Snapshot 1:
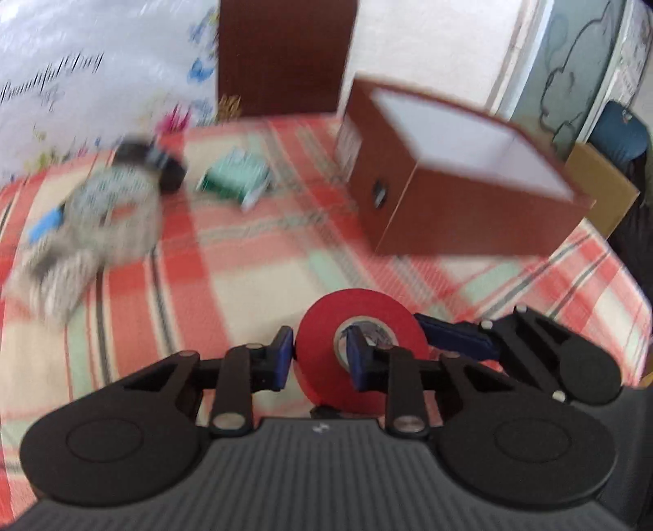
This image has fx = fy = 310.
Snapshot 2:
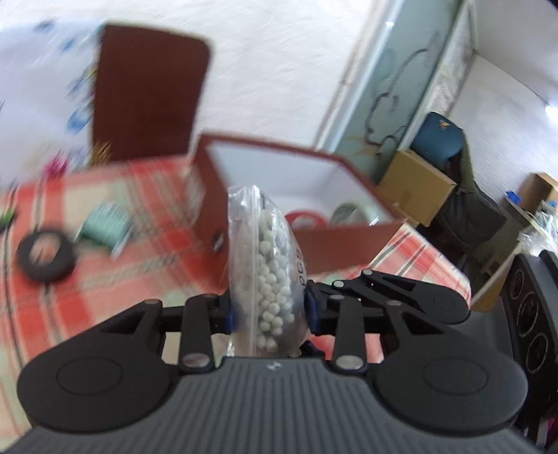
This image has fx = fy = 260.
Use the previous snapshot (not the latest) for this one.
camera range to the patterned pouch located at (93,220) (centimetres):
17.7
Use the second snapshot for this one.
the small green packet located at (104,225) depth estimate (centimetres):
24.4
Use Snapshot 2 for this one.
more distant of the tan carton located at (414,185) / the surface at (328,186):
tan carton located at (414,185)
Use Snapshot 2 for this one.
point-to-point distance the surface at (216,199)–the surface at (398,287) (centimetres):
18.8
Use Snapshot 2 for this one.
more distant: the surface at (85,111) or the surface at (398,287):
surface at (85,111)
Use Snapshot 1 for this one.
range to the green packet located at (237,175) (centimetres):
26.5
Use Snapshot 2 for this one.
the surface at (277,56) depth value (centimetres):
49.5
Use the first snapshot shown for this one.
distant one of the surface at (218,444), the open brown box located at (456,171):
open brown box located at (456,171)
